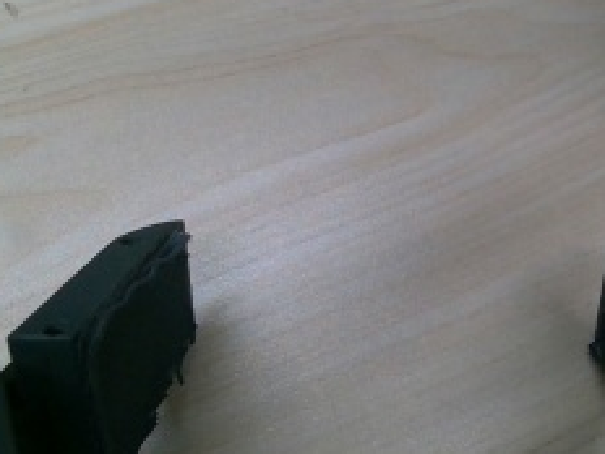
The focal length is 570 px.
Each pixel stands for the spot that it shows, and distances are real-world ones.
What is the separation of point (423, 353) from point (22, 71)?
0.379 feet

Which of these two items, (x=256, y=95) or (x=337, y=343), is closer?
(x=337, y=343)

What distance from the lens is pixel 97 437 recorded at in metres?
0.063

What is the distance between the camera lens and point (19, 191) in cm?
12.6

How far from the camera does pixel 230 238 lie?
0.382 feet

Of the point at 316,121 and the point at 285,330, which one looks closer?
the point at 285,330

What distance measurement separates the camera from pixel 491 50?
0.448 feet

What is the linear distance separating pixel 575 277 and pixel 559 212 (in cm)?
1.5

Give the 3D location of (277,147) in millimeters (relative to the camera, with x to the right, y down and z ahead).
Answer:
(-5, -18, 127)

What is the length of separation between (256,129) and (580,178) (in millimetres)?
72

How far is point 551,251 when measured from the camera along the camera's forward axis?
0.360 feet

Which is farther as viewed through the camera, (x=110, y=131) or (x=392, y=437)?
(x=110, y=131)

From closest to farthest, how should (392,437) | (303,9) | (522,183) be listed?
(392,437) < (522,183) < (303,9)

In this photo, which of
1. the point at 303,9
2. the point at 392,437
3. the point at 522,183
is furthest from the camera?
the point at 303,9

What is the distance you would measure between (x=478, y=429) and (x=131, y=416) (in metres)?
0.058

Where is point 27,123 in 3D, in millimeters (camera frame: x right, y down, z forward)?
(-62, -24, 135)

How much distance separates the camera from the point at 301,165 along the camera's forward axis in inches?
4.88

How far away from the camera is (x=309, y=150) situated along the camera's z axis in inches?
4.95

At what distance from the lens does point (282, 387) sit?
101 mm

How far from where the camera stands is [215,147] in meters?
0.128

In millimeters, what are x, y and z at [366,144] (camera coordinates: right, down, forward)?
(14, -18, 126)

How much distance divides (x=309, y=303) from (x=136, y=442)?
45 millimetres

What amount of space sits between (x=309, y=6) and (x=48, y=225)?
83 mm
